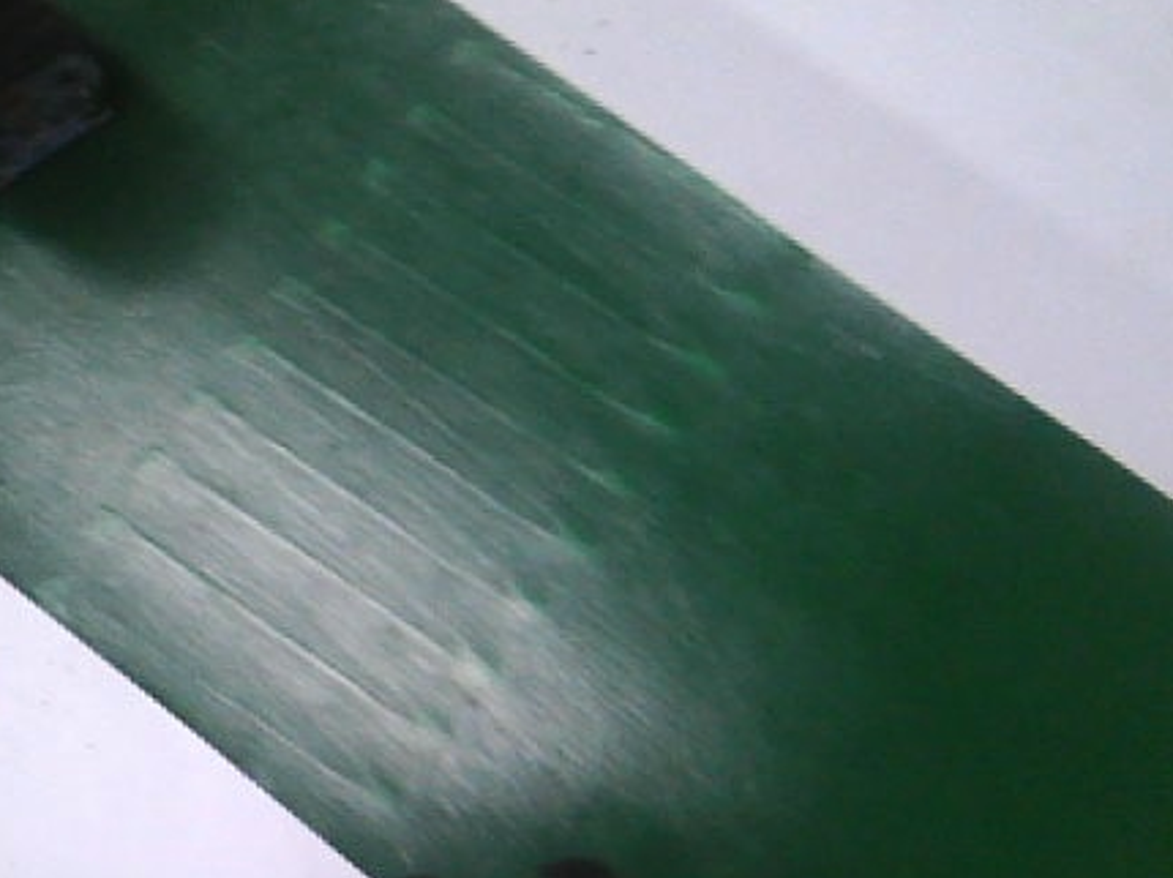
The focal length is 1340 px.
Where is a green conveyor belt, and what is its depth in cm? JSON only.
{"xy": [484, 478], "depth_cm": 25.4}
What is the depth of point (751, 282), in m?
0.26
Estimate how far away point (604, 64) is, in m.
0.34
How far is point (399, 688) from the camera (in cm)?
24.9
